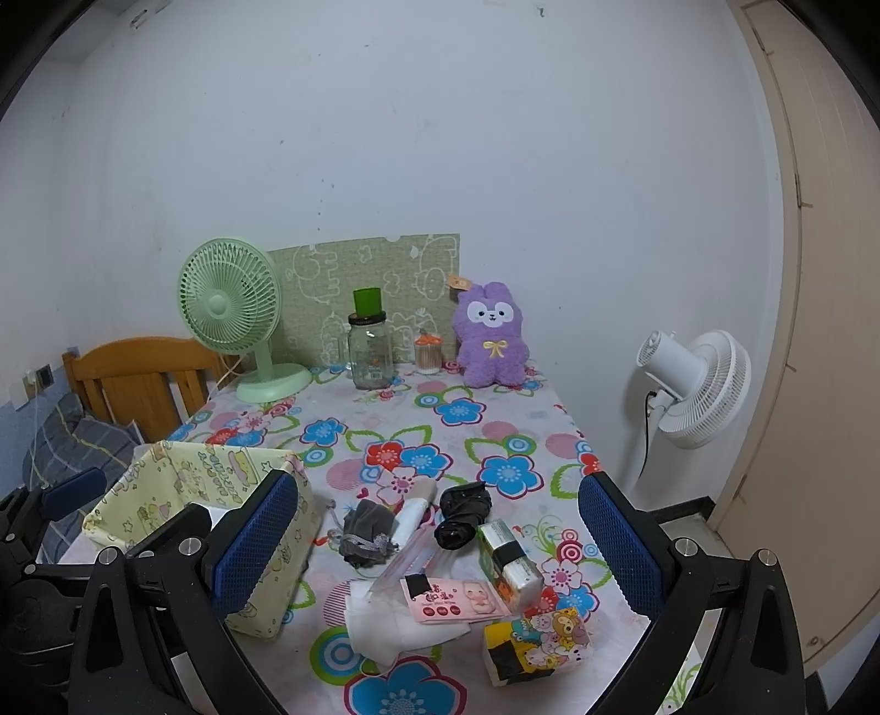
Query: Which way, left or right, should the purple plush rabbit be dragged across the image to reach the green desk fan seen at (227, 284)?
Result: Left.
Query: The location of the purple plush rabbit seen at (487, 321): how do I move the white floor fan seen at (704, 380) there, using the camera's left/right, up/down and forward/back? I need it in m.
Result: 0.478m left, 0.113m up and 0.067m forward.
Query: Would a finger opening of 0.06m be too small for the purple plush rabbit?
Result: Yes.
